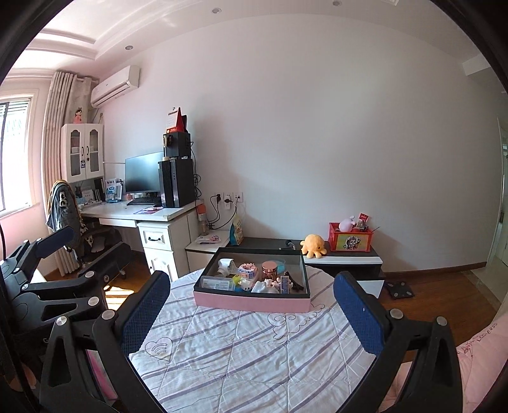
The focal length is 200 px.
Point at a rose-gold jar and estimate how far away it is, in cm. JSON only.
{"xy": [269, 270], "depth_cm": 52.6}
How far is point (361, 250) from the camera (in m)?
1.316
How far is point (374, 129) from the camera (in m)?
1.250
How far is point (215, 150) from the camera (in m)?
1.584
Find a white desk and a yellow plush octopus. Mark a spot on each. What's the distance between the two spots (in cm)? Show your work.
White desk: at (117, 212), depth ≈ 141.6 cm
Yellow plush octopus: at (313, 245), depth ≈ 130.9 cm
Gap in the image plane ≈ 160.8 cm
Depth gap = 141.6 − 130.9 = 10.7 cm
Straight-line distance = √(gap in the image plane² + depth gap²) = √(160.8² + 10.7²) = 161.2 cm
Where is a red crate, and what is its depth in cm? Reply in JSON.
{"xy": [351, 241], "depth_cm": 132.2}
